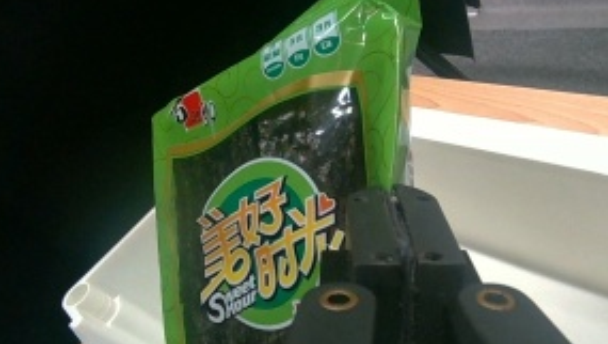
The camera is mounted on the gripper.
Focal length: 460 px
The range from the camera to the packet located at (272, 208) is 14.5 centimetres.
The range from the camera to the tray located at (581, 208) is 20.1 centimetres.
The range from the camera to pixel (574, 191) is 19.8 centimetres.
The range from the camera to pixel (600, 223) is 19.8 centimetres.
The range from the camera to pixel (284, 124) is 14.3 centimetres.
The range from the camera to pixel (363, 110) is 12.3 centimetres.
